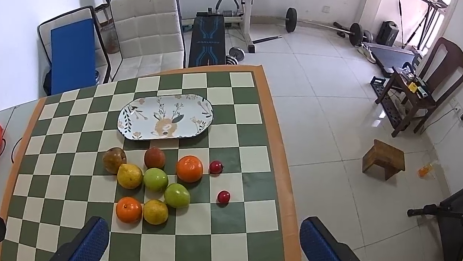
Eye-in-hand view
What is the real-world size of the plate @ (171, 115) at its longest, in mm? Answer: 277
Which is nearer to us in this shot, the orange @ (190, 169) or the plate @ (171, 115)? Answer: orange
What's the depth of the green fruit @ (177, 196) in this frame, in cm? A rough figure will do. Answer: 49
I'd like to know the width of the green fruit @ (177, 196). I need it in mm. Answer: 56
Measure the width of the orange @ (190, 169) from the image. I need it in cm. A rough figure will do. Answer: 6
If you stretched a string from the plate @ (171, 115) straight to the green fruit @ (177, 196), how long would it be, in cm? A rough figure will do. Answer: 26
